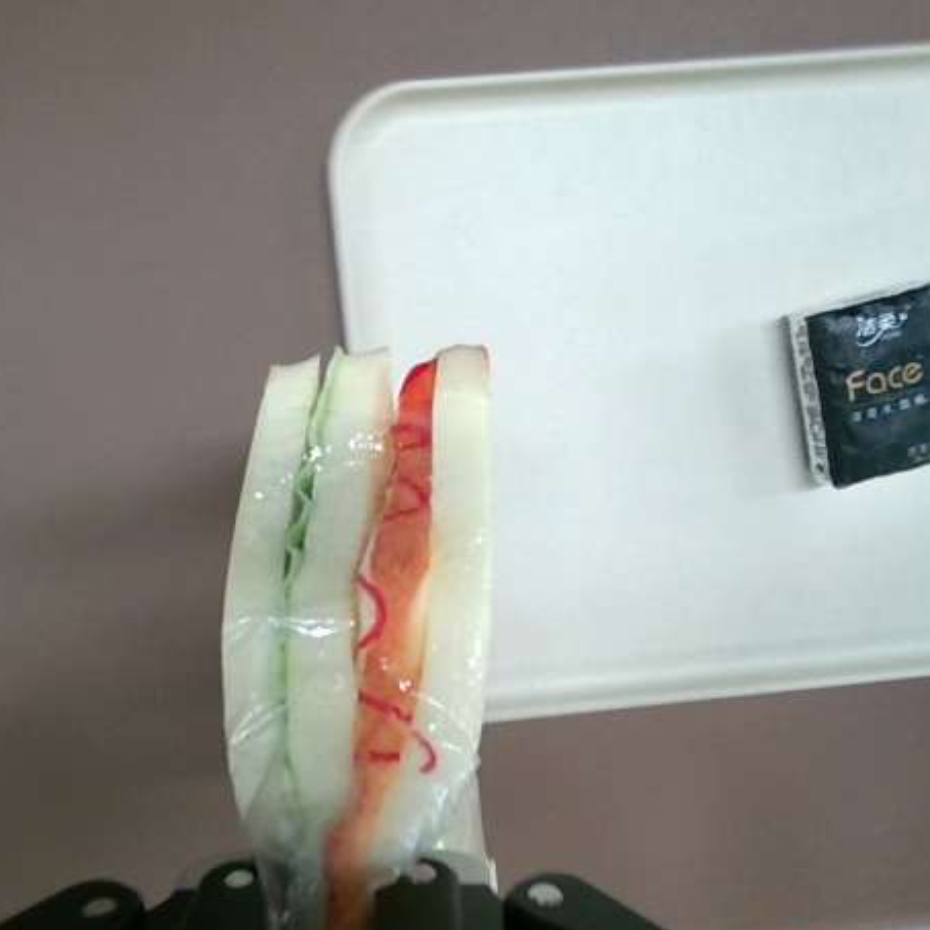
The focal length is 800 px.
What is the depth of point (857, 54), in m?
0.317
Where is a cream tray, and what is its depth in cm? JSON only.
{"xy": [654, 228], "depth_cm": 32.9}
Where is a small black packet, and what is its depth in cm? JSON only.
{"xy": [873, 382], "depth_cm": 31.6}
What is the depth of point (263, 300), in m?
0.329
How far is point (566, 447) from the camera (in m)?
0.345
